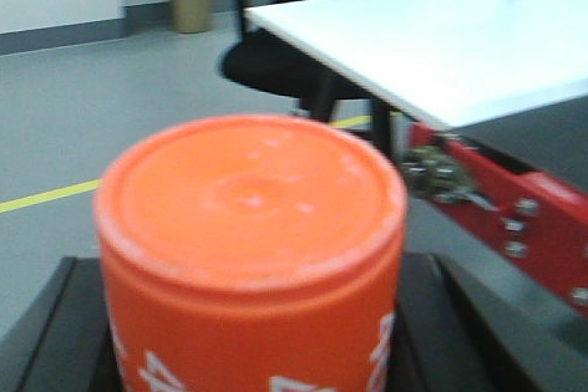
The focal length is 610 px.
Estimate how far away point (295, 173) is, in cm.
10.6
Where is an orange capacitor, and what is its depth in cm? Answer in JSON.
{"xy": [248, 210], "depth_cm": 10.1}
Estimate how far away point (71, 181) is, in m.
2.288
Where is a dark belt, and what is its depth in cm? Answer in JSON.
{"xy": [582, 142], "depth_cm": 76.2}
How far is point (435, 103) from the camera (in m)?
0.888
